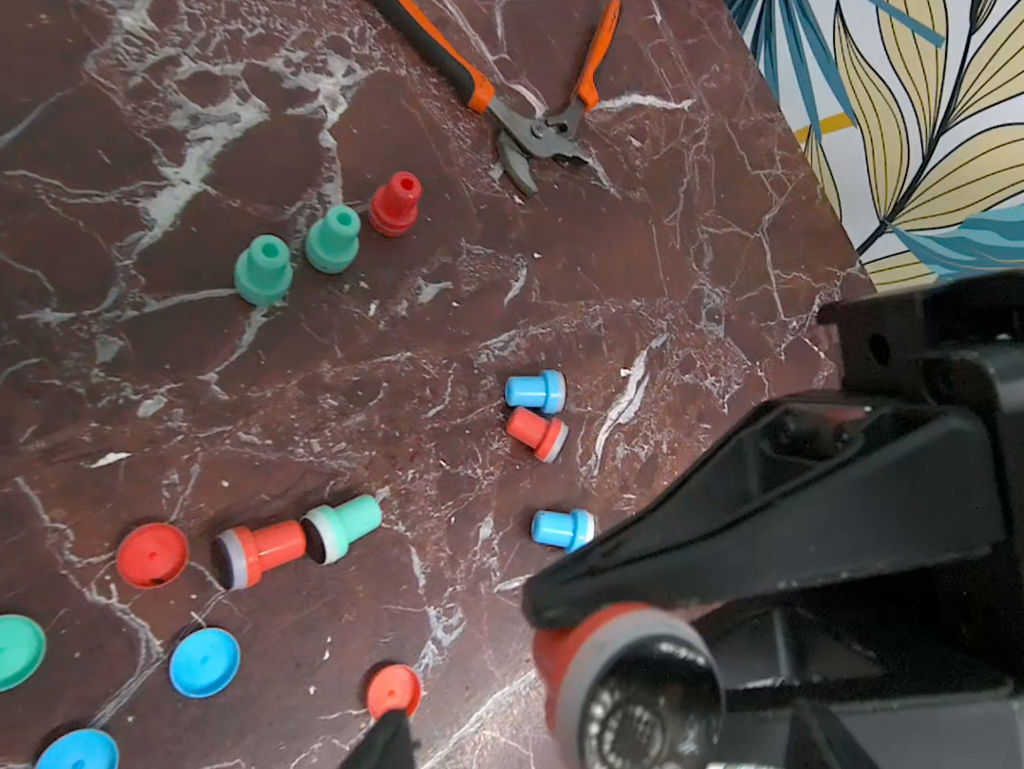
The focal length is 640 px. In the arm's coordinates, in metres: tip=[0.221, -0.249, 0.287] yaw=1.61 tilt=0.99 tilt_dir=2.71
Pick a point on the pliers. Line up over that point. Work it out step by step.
Pliers: pixel (544, 135)
Where the gripper would land: (584, 726)
Error right in the picture ≈ 0.118 m (measured parallel to the ground, though from here the point appears left of the landing spot)
Error up in the picture ≈ 0.334 m
Picture right, in the arm's axes = (cos(yaw), sin(yaw)) = (cos(1.61), sin(1.61)) = (-0.039, 0.999)
Picture up, in the arm's axes = (-sin(yaw), cos(yaw)) = (-0.999, -0.039)
Move = error right · picture right + error up · picture up = 0.118 · (-0.039, 0.999) + 0.334 · (-0.999, -0.039) = (-0.338, 0.105) m
Target = tip + move = (0.221, -0.249) + (-0.338, 0.105) = (-0.117, -0.144) m
Distance to move = √((-0.338)² + 0.105²) = 0.354 m
Lined up before moving (within 0.02 m)? 0.354 ≥ 0.02, so no
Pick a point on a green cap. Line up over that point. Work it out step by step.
Green cap: pixel (265, 262)
Where the gripper would land: (584, 726)
Error right in the picture ≈ -0.043 m
Error up in the picture ≈ 0.174 m
Picture right, in the arm's axes = (cos(yaw), sin(yaw)) = (cos(1.61), sin(1.61)) = (-0.039, 0.999)
Picture up, in the arm's axes = (-sin(yaw), cos(yaw)) = (-0.999, -0.039)
Move = error right · picture right + error up · picture up = -0.043 · (-0.039, 0.999) + 0.174 · (-0.999, -0.039) = (-0.172, -0.050) m
Target = tip + move = (0.221, -0.249) + (-0.172, -0.050) = (0.049, -0.299) m
Distance to move = √((-0.172)² + (-0.050)²) = 0.179 m
Lined up before moving (within 0.02 m)? 0.179 ≥ 0.02, so no
